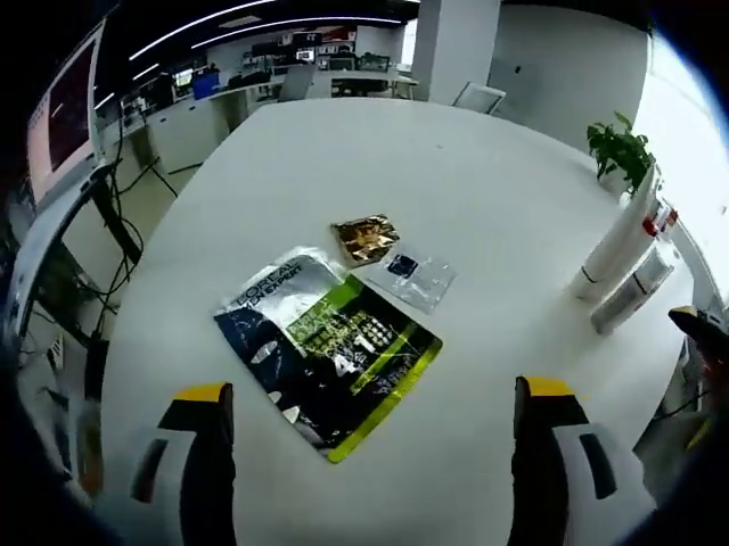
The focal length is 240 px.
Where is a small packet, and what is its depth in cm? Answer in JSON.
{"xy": [414, 275], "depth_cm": 21.6}
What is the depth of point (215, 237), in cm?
23.6
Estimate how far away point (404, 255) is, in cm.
23.1
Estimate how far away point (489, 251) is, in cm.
24.5
